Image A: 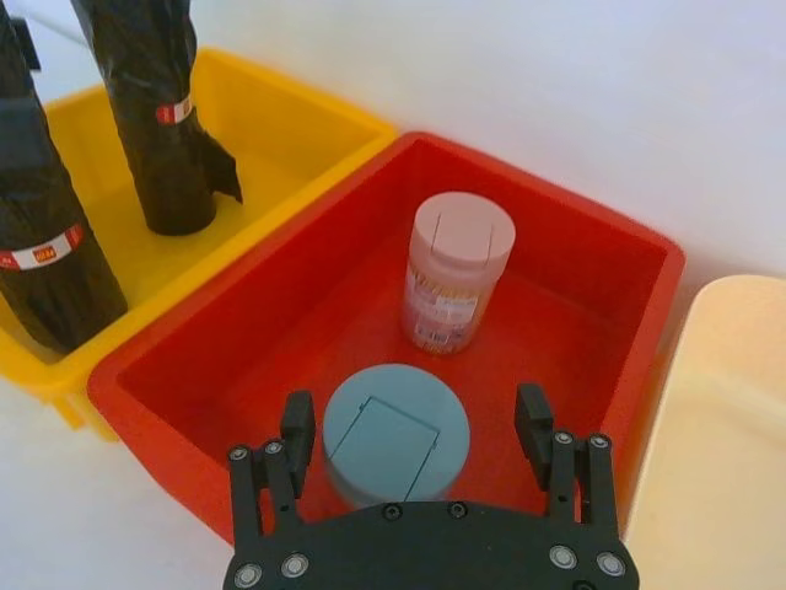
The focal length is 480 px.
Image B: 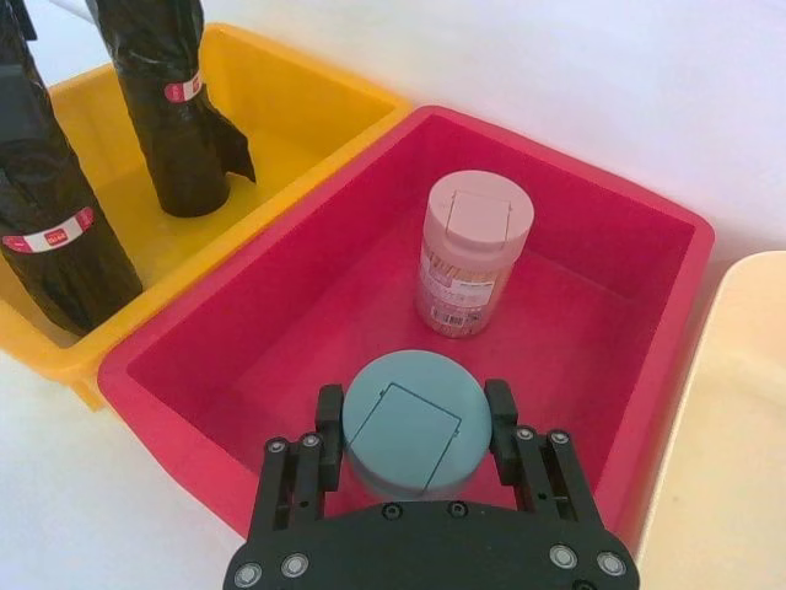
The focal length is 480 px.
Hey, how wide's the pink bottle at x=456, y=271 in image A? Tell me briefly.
I'd say 0.045 m.
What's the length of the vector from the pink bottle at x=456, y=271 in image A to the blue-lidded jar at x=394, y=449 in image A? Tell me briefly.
It comes to 0.095 m.
